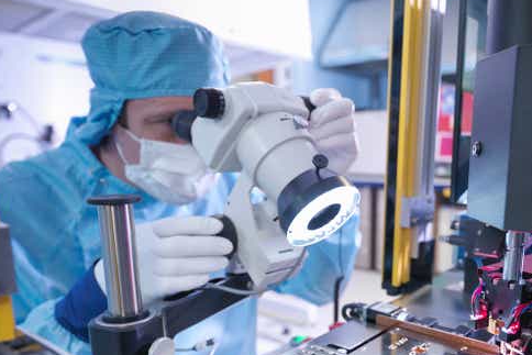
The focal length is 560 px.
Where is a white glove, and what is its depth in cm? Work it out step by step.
Position in the image: (176, 255)
Opposite edges: (99, 285), (223, 237)
Span in pixels = √((223 − 99)² + (285 − 237)²) = 133 px
Actual span ≈ 14.8 cm
Depth = focal length × actual span ÷ span in pixels = 560 × 14.8 ÷ 133 = 62.3 cm
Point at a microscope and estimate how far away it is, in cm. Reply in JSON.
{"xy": [250, 221], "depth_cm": 63.8}
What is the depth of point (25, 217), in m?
0.931
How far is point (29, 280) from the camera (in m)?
0.884
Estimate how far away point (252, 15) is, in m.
0.983
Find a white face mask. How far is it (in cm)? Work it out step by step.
Position in the image: (165, 169)
Opposite edges: (115, 145), (196, 186)
Span in pixels = √((196 − 115)² + (186 − 145)²) = 91 px
Actual span ≈ 14.7 cm
Depth = focal length × actual span ÷ span in pixels = 560 × 14.7 ÷ 91 = 90.5 cm
